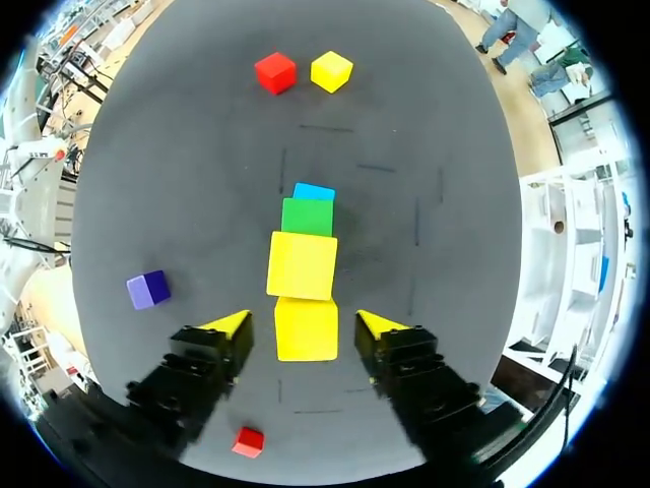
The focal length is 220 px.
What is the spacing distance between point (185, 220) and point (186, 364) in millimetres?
153

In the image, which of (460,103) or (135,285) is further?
(460,103)

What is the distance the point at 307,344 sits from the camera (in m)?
0.093

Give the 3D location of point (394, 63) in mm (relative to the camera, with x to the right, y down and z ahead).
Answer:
(104, -220, 190)

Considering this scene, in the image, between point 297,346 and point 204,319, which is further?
point 204,319

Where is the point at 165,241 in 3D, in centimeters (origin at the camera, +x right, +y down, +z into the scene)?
(-14.5, 0.4, 17.7)

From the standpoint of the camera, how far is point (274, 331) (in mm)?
182

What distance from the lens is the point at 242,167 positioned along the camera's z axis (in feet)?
0.596

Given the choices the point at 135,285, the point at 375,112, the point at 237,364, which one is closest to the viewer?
the point at 237,364

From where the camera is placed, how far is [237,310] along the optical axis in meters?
0.180

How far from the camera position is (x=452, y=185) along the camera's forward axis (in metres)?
0.192

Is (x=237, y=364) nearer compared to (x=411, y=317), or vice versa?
(x=237, y=364)

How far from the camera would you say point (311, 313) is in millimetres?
92

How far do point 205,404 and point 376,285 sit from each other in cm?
16.9

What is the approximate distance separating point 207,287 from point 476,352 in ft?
1.105

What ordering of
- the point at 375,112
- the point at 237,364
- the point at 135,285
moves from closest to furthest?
1. the point at 237,364
2. the point at 135,285
3. the point at 375,112

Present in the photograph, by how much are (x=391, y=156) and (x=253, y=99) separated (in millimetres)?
152

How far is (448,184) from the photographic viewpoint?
19.2cm

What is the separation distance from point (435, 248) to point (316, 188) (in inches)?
5.27

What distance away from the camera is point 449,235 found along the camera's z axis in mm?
192

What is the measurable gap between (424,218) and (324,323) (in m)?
0.154

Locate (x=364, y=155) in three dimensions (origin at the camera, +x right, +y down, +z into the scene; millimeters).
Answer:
(49, -77, 188)

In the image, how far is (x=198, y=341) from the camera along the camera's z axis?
6.7cm
